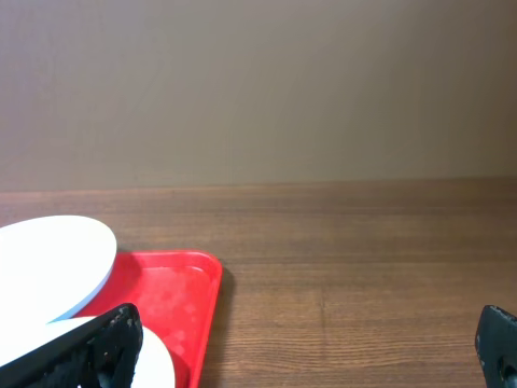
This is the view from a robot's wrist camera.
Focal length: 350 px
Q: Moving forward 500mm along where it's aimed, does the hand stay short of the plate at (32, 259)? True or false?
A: False.
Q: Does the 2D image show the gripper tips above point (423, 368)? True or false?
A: True.
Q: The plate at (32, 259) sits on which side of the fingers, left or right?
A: Left.
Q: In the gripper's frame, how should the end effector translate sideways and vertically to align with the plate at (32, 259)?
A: Left by 320mm / down by 164mm.
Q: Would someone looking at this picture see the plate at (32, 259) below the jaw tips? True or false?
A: False.
